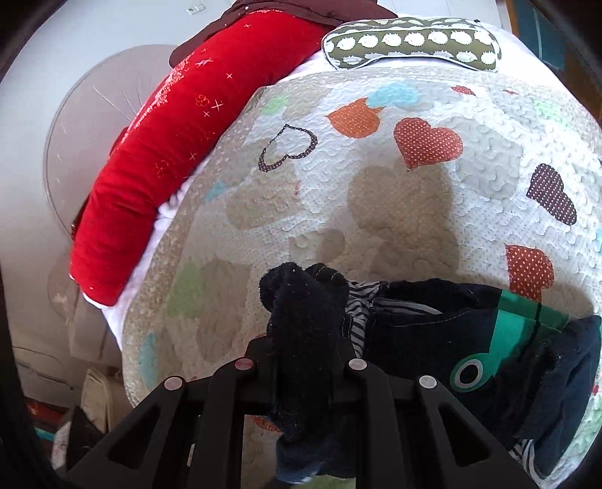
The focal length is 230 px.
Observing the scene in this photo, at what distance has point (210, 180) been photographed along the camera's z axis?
1.263 feet

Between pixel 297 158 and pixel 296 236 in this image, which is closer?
pixel 296 236

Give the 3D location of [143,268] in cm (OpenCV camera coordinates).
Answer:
(-30.8, 1.9, 39.2)

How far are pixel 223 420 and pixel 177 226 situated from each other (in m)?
0.39

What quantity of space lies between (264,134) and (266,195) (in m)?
0.17

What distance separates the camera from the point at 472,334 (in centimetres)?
12.0

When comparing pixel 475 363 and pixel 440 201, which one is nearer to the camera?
pixel 475 363

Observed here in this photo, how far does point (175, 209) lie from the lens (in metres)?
0.40

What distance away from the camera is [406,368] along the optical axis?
5.01 inches

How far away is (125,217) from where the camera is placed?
1.172 ft

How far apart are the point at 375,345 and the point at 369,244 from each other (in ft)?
0.30

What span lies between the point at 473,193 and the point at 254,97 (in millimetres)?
518

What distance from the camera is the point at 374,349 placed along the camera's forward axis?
143 millimetres

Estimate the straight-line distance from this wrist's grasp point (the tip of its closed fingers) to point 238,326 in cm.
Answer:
12.6

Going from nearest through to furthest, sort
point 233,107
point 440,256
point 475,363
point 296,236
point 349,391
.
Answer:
point 349,391
point 475,363
point 440,256
point 296,236
point 233,107

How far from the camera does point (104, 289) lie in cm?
34.7

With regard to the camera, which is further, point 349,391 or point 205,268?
point 205,268

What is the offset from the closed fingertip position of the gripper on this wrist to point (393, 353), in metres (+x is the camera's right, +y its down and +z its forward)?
(0.063, 0.026, 0.006)

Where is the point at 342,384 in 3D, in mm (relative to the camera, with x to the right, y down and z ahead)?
(16, 43, 71)

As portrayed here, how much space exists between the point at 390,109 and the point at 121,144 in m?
0.51

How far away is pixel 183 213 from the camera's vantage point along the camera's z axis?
37.4cm

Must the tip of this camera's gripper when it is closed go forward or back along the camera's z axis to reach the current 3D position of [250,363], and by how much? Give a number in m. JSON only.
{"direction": "back", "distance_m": 0.052}

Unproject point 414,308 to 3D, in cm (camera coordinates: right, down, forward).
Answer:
(8.2, 3.5, 14.5)

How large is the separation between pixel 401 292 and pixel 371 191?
11.3 cm

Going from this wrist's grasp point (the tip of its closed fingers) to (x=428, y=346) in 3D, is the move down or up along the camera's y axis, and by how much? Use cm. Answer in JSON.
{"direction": "down", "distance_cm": 2.1}

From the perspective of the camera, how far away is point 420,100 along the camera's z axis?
23.8 centimetres

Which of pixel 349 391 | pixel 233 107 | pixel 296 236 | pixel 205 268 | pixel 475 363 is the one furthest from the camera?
pixel 233 107
